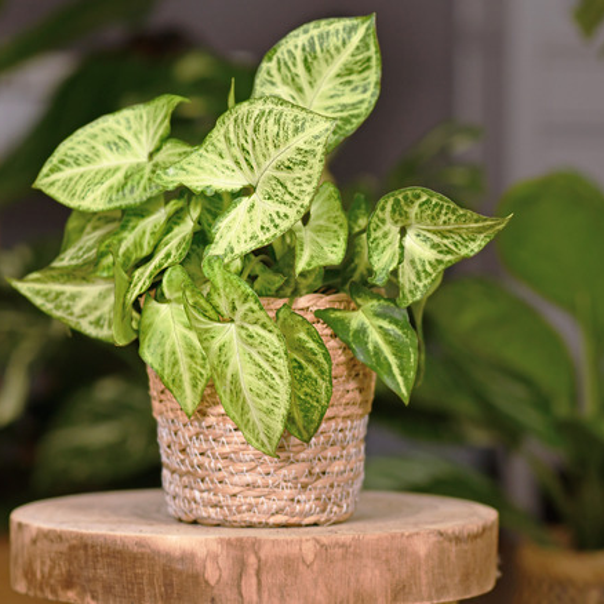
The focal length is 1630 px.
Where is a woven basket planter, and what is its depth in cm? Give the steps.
Pixel: (255, 476)
Opposite edges: (167, 501), (371, 399)
Size in the image = √((371 - 167)² + (501 - 399)²) = 228 px
Physical size ≈ 13.7 cm
Depth = focal length · physical size / size in the image = 1630 · 13.7 / 228 = 97.9 cm
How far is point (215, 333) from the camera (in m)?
0.943
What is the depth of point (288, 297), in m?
0.987
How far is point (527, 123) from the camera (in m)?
2.518
